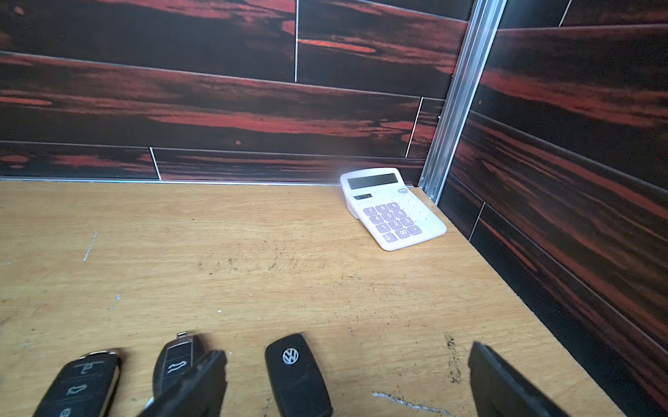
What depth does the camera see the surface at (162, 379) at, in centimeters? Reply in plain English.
Relative to the camera, the surface at (162, 379) sits at a depth of 17.4 centimeters.

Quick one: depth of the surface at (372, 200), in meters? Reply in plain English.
From where the picture was taken, the surface at (372, 200) is about 0.405 meters away.

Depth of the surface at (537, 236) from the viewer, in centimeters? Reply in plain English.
From the lens, the surface at (537, 236) is about 33.6 centimeters away.

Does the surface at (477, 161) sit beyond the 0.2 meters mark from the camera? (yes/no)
yes

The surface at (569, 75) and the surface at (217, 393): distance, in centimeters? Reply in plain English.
The real-world distance between the surface at (569, 75) and the surface at (217, 393) is approximately 44.2 centimeters.

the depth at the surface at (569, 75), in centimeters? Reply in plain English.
Measured from the camera, the surface at (569, 75) is 30.3 centimeters away.

